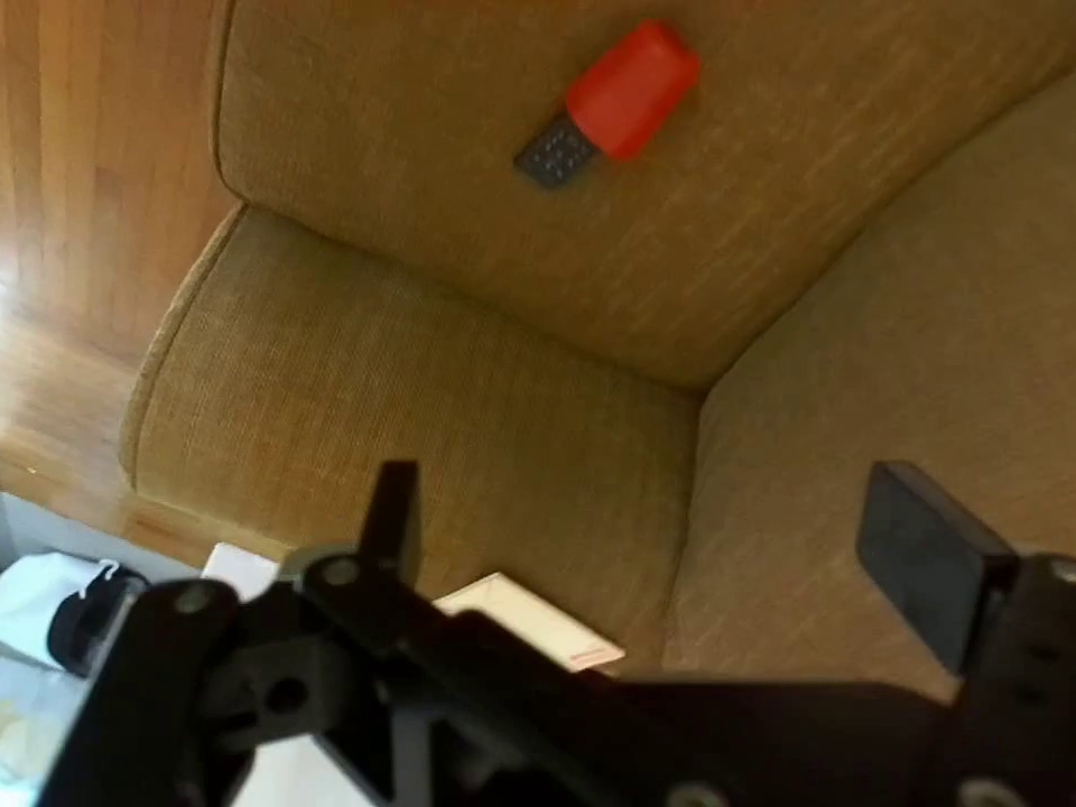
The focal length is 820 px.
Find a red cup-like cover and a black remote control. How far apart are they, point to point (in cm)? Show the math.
Red cup-like cover: pixel (632, 91), depth: about 62.1 cm
Black remote control: pixel (557, 150), depth: about 70.9 cm
Offset in the image plane: about 5.2 cm
Depth offset = 70.9 - 62.1 = 8.8 cm
Distance = sqrt(offset in the image plane^2 + depth offset^2) = sqrt(5.2^2 + 8.8^2) = 10.2 cm
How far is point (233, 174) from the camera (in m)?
0.815
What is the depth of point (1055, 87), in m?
0.602
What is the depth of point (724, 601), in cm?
77.3
